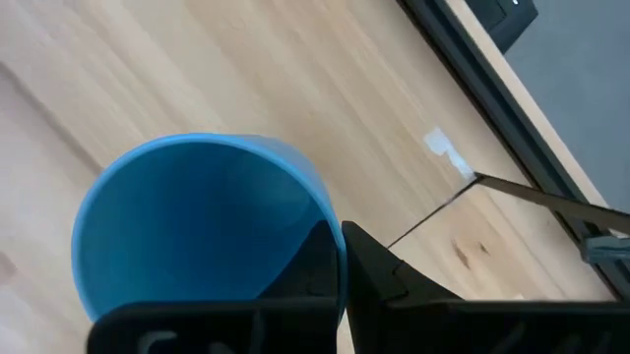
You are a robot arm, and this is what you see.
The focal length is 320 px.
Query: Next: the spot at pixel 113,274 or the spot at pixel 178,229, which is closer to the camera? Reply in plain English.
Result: The spot at pixel 113,274 is in front.
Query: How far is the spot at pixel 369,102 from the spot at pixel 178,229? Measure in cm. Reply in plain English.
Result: Somewhere around 14.4 centimetres.
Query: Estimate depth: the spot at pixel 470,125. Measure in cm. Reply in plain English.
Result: 25.5 centimetres.
